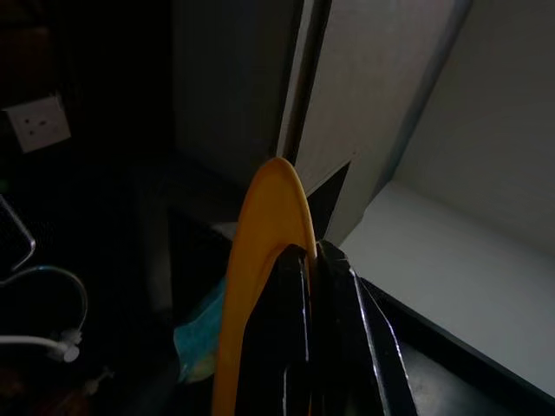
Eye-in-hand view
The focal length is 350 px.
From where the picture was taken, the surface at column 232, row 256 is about 244 mm away.
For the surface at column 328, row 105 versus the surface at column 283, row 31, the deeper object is the surface at column 328, row 105.
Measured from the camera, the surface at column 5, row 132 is 583 mm away.
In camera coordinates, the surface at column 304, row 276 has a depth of 86 mm.
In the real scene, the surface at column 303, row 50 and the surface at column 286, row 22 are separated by 55 mm, point to point.
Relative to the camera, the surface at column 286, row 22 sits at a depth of 562 mm.
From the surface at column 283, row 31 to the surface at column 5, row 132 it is 491 mm.
